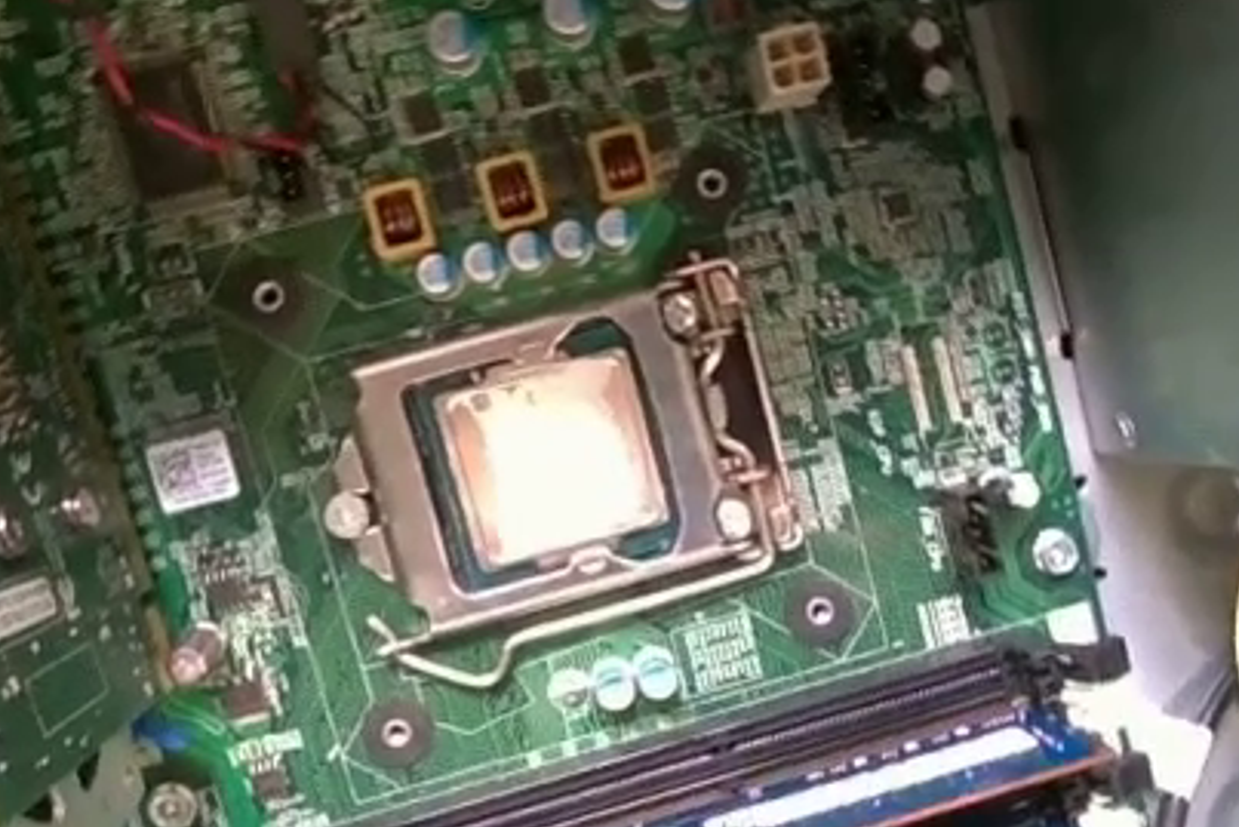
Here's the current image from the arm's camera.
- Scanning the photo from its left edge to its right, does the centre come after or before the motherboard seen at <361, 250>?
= after
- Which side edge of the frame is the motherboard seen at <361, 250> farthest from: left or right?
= right
